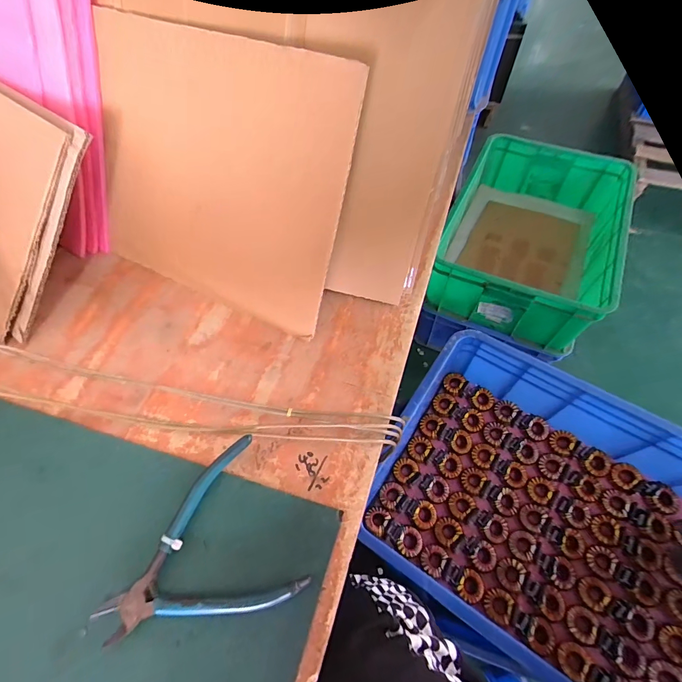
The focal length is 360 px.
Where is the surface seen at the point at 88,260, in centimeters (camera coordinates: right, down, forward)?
(-31.3, -10.0, 44.1)

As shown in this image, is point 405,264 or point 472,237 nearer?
point 405,264

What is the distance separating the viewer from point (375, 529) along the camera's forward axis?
616mm

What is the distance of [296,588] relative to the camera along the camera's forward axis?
0.834 ft

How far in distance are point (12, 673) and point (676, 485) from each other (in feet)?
2.894

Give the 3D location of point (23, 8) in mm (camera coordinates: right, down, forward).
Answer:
(-299, -312, 335)

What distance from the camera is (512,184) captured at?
1158 mm

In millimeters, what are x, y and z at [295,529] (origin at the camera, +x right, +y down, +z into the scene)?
(-36, 149, 281)

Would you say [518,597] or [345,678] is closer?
[345,678]

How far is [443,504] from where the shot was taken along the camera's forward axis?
64.5 centimetres

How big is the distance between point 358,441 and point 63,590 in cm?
25.0

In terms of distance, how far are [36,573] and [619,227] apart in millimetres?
1177

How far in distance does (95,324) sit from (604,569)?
817 mm

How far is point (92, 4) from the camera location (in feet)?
1.070

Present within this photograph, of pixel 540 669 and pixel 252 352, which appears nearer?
pixel 252 352

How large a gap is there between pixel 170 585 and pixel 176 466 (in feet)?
0.291

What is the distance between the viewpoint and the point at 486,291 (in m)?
0.844

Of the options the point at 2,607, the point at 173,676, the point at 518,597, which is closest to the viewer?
the point at 173,676

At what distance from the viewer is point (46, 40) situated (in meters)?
0.343

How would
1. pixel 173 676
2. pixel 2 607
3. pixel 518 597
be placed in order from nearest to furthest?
1. pixel 173 676
2. pixel 2 607
3. pixel 518 597

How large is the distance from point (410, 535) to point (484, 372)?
1.114ft

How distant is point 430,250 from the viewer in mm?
439

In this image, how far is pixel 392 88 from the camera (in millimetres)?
296
